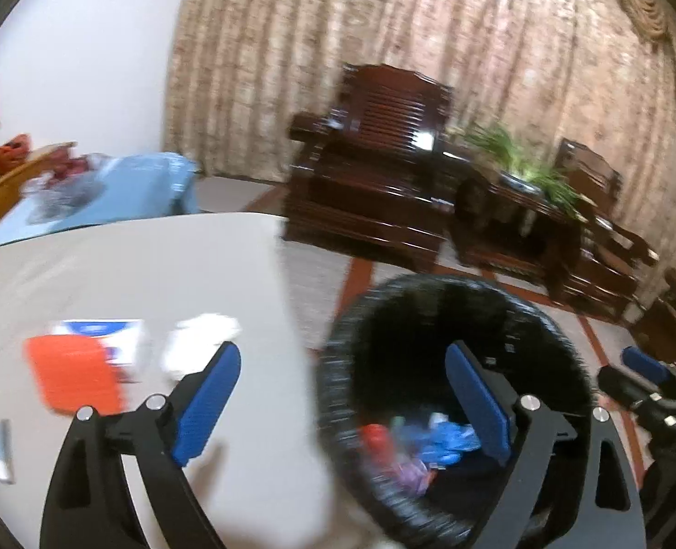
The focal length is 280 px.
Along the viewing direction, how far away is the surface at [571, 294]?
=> Roughly 124.9 cm.
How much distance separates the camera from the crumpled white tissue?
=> Looks like 21.1 cm.
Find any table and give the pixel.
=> [158, 263]
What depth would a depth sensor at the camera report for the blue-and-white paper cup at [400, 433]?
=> This photo doesn't show any blue-and-white paper cup.
